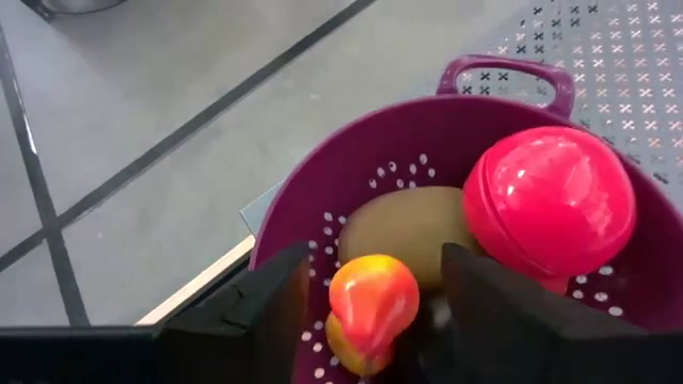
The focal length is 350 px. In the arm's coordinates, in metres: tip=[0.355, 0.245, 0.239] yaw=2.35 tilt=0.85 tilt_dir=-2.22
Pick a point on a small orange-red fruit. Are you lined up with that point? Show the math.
Small orange-red fruit: pixel (372, 302)
Spot straight below the gripper: (379, 265)
Offset right in the picture ≈ -0.003 m
Offset up in the picture ≈ -0.013 m
Picture right, in the arm's axes = (cos(yaw), sin(yaw)) = (cos(2.35), sin(2.35)) = (-0.703, 0.711)
Picture up, in the arm's axes = (-sin(yaw), cos(yaw)) = (-0.711, -0.703)
Move = offset right × picture right + offset up × picture up = -0.003 × (-0.703, 0.711) + (-0.013) × (-0.711, -0.703) = (0.011, 0.007) m
Target = tip + move = (0.355, 0.245) + (0.011, 0.007) = (0.366, 0.252) m
Length of the move = √(0.011² + 0.007²) = 0.013 m
Lined up (within 0.02 m)? 0.013 < 0.02, so yes
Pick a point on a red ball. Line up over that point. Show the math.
Red ball: pixel (550, 203)
Spot straight below the gripper: (379, 265)
Offset right in the picture ≈ 0.055 m
Offset up in the picture ≈ 0.013 m
Picture right, in the arm's axes = (cos(yaw), sin(yaw)) = (cos(2.35), sin(2.35)) = (-0.703, 0.711)
Picture up, in the arm's axes = (-sin(yaw), cos(yaw)) = (-0.711, -0.703)
Move = offset right × picture right + offset up × picture up = 0.055 × (-0.703, 0.711) + 0.013 × (-0.711, -0.703) = (-0.048, 0.030) m
Target = tip + move = (0.355, 0.245) + (-0.048, 0.030) = (0.307, 0.275) m
Length of the move = √((-0.048)² + 0.030²) = 0.057 m
Lined up before the move (within 0.02 m)? 0.057 ≥ 0.02, so no
